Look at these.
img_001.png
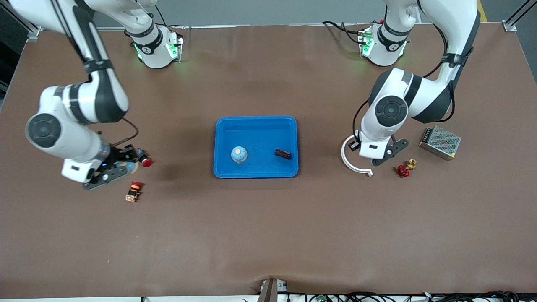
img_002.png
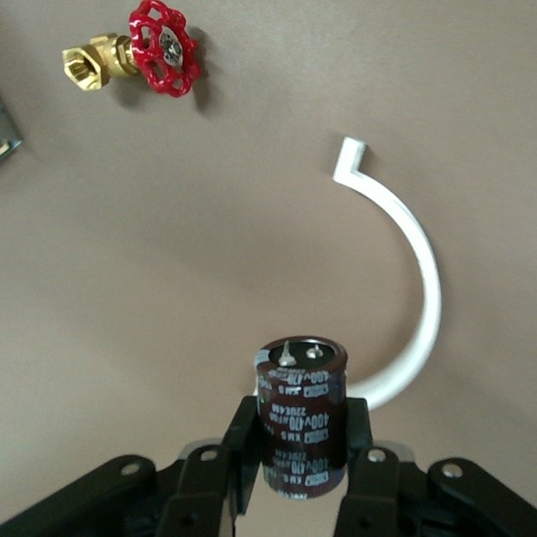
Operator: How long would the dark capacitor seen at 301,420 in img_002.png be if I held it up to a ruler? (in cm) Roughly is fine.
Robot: 5
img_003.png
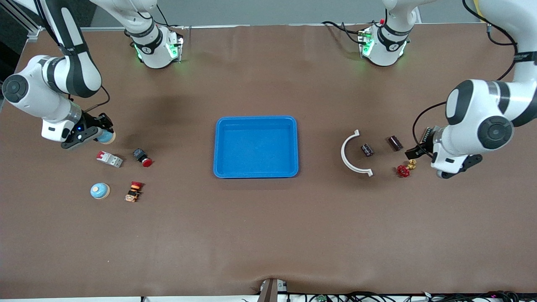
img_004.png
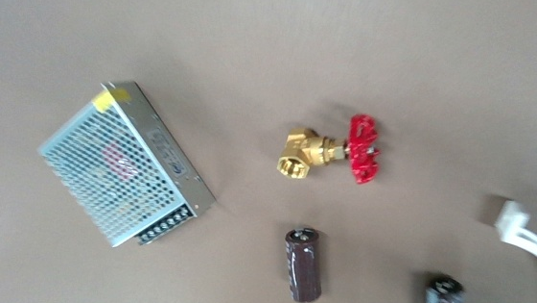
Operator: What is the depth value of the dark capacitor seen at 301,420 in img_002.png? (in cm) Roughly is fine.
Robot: 14
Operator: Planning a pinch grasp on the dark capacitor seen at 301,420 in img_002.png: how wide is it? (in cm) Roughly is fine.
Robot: 3
